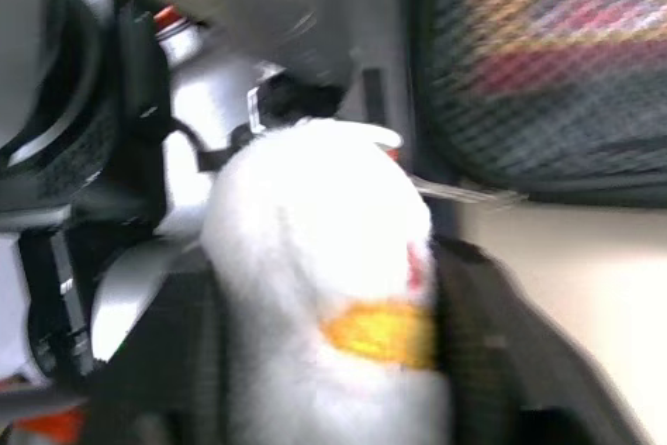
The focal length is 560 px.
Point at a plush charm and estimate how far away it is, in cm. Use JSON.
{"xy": [317, 231], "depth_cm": 7.7}
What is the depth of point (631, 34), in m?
0.181
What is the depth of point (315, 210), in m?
0.079
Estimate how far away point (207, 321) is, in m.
0.074
